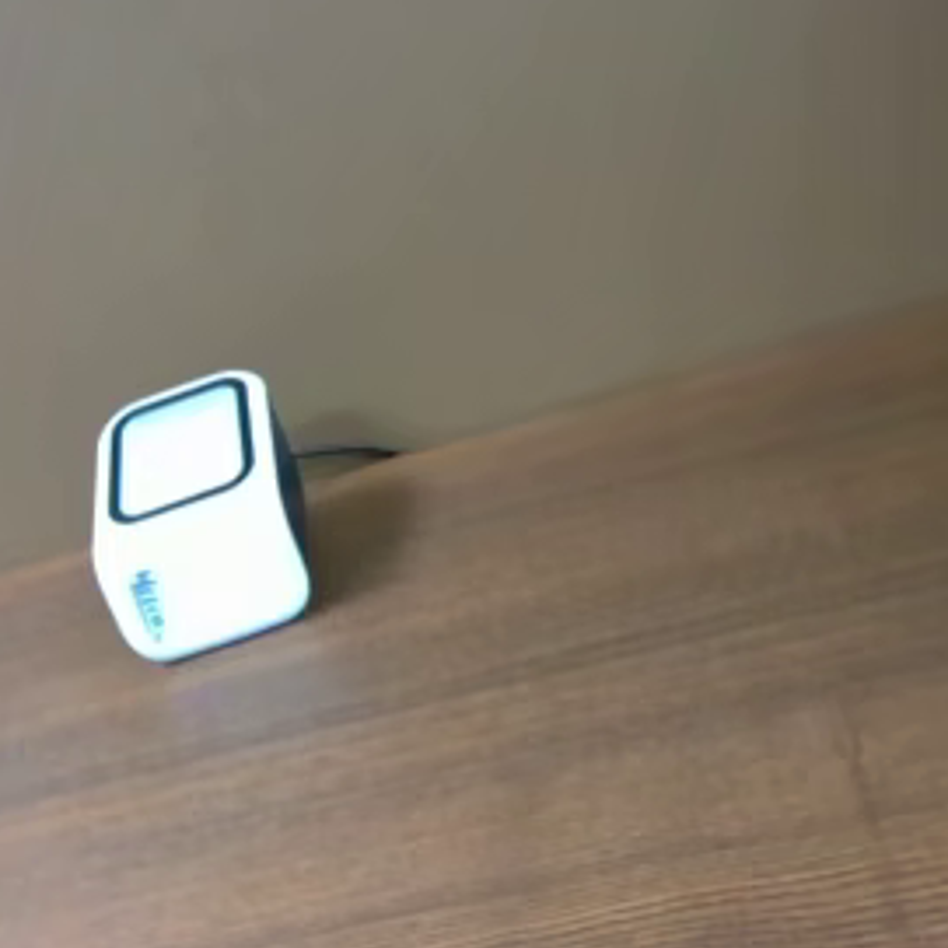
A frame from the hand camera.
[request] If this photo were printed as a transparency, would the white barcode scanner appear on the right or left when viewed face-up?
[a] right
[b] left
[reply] [b] left
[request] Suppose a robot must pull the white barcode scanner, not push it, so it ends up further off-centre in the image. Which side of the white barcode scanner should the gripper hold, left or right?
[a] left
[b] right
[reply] [a] left
